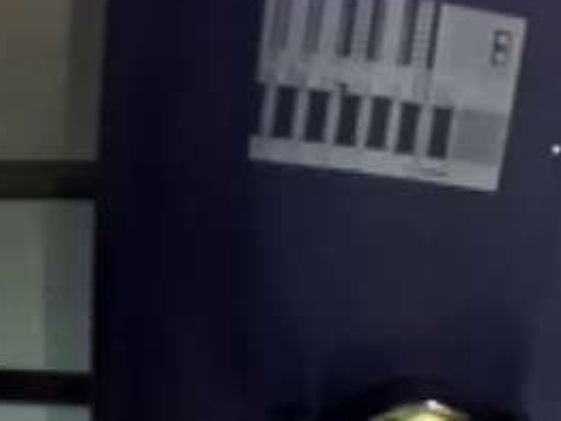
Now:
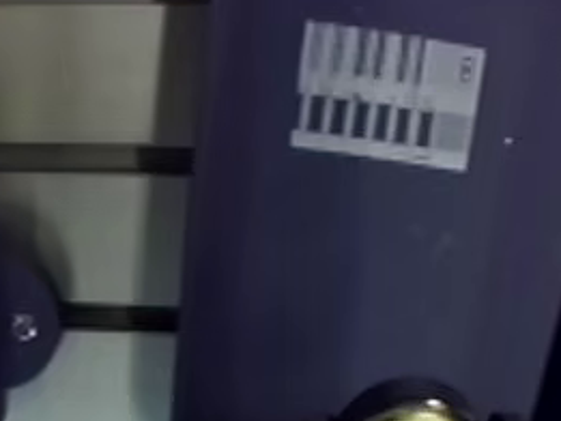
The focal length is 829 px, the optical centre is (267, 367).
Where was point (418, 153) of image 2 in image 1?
[430, 166]
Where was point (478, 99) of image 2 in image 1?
[515, 91]
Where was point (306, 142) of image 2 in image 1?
[270, 153]
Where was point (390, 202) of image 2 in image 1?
[390, 235]
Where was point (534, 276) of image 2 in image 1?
out of view
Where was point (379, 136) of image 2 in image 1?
[375, 143]
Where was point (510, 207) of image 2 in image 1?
[557, 239]
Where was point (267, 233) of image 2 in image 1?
[220, 278]
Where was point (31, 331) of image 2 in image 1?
out of view
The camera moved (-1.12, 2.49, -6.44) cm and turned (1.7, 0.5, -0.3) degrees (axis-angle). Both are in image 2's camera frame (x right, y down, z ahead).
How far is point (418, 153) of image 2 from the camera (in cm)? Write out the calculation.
In image 1: (430, 166)
Lens distortion: too large to triangulate
Depth by eye ≈ 22.4 cm
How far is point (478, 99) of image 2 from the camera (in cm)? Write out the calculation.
In image 1: (515, 91)
Lens distortion: too large to triangulate
Depth by eye ≈ 21.6 cm
